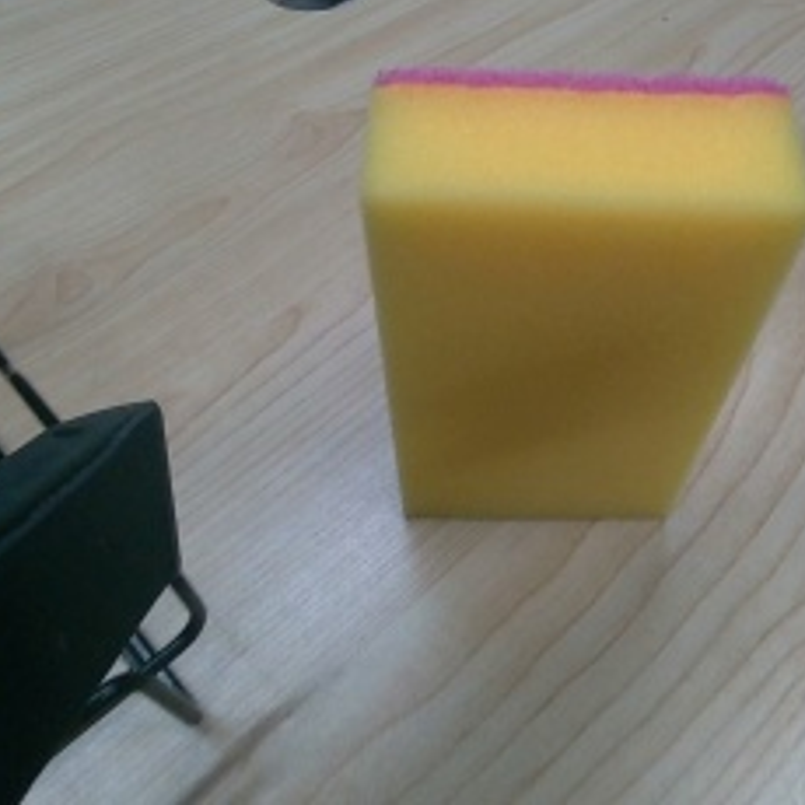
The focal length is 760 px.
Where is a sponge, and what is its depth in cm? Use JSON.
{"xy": [589, 201], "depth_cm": 11.2}
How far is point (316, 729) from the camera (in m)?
0.170
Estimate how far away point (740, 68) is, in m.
0.312
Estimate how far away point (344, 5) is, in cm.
32.9
